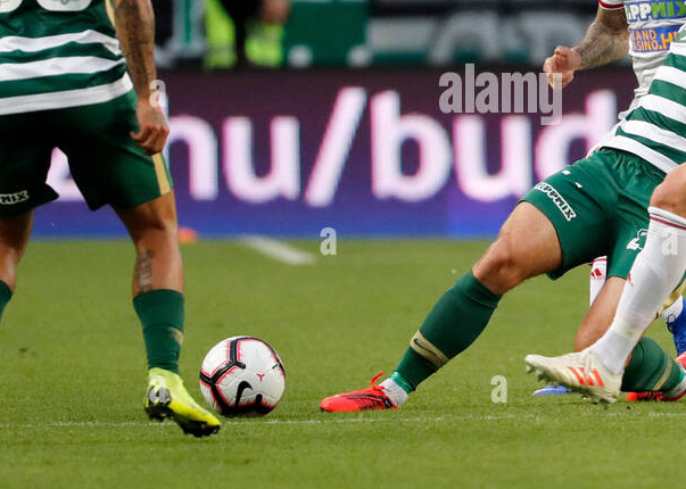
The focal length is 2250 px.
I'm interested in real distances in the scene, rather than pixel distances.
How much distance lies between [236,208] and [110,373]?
6.22m

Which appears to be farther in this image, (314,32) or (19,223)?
(314,32)

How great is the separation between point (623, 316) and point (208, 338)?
322 cm

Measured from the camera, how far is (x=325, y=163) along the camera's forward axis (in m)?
14.9

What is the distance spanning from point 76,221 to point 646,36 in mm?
7783

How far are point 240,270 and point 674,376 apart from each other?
5.53m

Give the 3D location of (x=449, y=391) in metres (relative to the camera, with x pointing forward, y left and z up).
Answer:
(8.05, -0.38, -0.53)

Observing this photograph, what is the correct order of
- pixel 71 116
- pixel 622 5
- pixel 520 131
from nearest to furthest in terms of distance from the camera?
1. pixel 71 116
2. pixel 622 5
3. pixel 520 131

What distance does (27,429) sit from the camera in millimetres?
7224

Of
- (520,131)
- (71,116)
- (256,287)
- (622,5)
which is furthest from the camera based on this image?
(520,131)

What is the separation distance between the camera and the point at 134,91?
6812mm

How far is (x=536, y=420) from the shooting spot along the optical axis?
725 cm

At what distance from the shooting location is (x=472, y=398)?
7.84 m

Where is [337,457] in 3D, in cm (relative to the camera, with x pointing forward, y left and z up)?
(649, 2, -61)

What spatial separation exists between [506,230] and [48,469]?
1.79m

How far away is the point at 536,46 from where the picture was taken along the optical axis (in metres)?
16.0

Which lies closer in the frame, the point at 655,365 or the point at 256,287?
the point at 655,365

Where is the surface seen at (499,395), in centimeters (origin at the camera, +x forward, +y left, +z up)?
(794, -55, -53)

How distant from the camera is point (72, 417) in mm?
7478

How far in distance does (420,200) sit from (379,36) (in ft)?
5.76

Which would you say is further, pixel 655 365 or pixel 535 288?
pixel 535 288

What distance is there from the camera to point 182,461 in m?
6.48

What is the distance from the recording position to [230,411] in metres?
7.38
